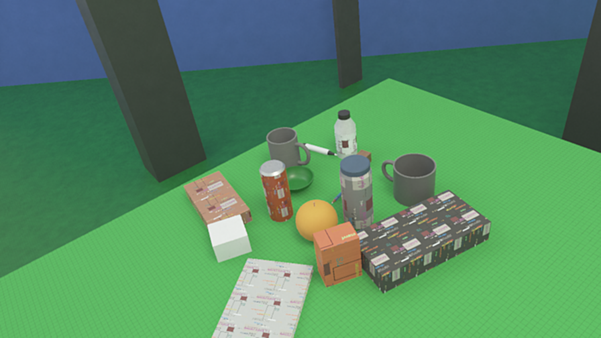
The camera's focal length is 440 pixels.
### How much more remote from the camera is the marker at <319, 149> than point <345, 173>?
30.8 cm

### Which one is deeper in the image, the box at <229, 238> or point <23, 249>?
point <23, 249>

### Along the viewing direction, how far away is the bottle at <345, 135>?
107.1 cm

### How much extra distance from the camera does point <220, 176> have compared with point <597, 327>?
38.9 cm

### Can you tell how far the jar at <357, 190> is from the camera?
84.5 cm

